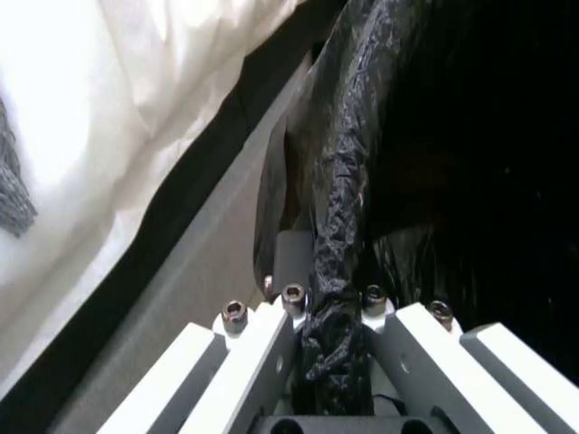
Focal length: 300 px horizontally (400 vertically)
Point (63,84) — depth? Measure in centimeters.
I'd say 20.8 cm.
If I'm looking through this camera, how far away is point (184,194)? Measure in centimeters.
That's 40.8 cm.
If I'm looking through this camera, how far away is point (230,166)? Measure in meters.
0.509 m from the camera.
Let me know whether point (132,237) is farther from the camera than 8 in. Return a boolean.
true
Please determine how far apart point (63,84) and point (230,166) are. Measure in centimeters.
Close to 30.6 cm.
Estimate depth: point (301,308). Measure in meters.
0.098 m.
